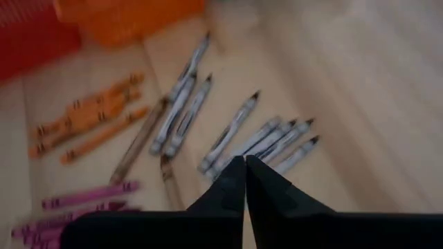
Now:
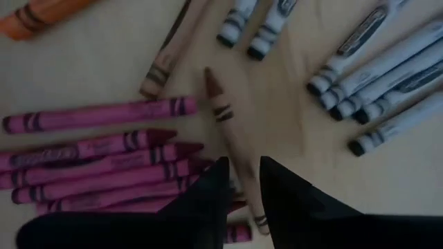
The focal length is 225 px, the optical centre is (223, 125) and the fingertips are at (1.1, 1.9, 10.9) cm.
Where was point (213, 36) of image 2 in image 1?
[147, 152]
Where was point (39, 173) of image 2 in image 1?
[48, 233]
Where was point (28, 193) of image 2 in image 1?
[39, 247]
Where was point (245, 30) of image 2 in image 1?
[163, 146]
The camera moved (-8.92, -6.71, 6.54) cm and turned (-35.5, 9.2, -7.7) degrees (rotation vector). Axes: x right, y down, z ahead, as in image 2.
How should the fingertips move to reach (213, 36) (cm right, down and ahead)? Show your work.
In image 1: (147, 152)
Lens distortion: small
Corrected for the turn = (147, 152) rotated by (35.5, -9.2, 7.7) degrees = (94, -19)
Shift in x = 94 - 213 = -119 px
Pixels from centre = 94 - 223 = -129 px
Depth = (focal length × move right - pixels from centre × move ahead) / shift = (225 × (-8.92) - (-129) × 6.54) / (-119) = (-2007 - (-843.66)) / (-119) = -1163.34 / (-119) = 9.8 cm
Right of the camera = (x - centre x) × depth / focal length = (213 - 223) × 9.8 / 225 = -0.4 cm
Down from the camera = (y - centre y) × depth / focal length = (36 - 125) × 9.8 / 225 = -3.9 cm
Offset = (right, down, depth) - fingertips = (-0.4, -3.9, 9.8) - (1.1, 1.9, 10.9) = (-1.5, -5.8, -1.1) cm
If I closed now, would that point be between the fingertips? no
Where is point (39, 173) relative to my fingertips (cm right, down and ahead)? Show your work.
In image 1: (48, 233)
Lens distortion: small
Corrected for the turn = (48, 233) rotated by (35.5, -9.2, 7.7) degrees = (-9, 62)
Shift in y = 62 - 173 = -111 px
Pixels from centre = 62 - 125 = -63 px
Depth = (focal length × move down - pixels from centre × move ahead) / shift = (225 × (-6.71) - (-63) × 6.54) / (-111) = (-1509.75 - (-412.02)) / (-111) = -1097.73 / (-111) = 9.9 cm
Right of the camera = (x - centre x) × depth / focal length = (39 - 223) × 9.9 / 225 = -8.1 cm
Down from the camera = (y - centre y) × depth / focal length = (173 - 125) × 9.9 / 225 = 2.1 cm
Offset = (right, down, depth) - fingertips = (-8.1, 2.1, 9.9) - (1.1, 1.9, 10.9) = (-9.2, 0.2, -1.0) cm
If I closed now, would that point be between the fingertips? no
